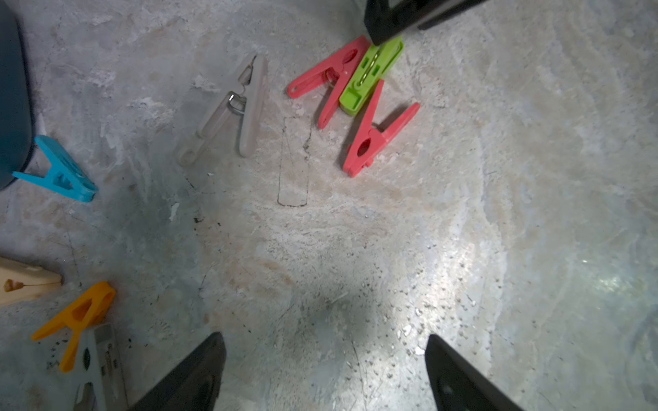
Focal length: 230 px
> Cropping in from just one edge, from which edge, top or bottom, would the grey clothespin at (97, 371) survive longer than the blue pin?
top
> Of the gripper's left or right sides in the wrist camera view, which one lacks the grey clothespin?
right
